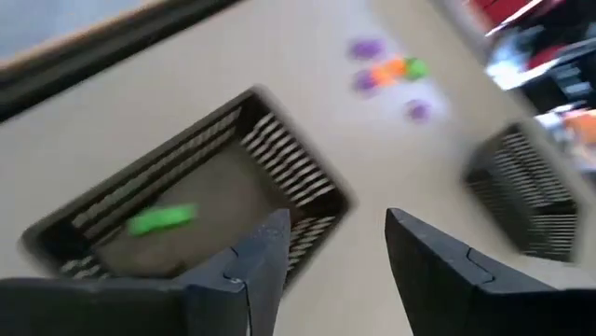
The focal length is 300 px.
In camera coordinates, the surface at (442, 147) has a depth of 37 centimetres.
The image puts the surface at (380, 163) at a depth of 32 centimetres.
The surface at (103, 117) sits 21 centimetres from the camera.
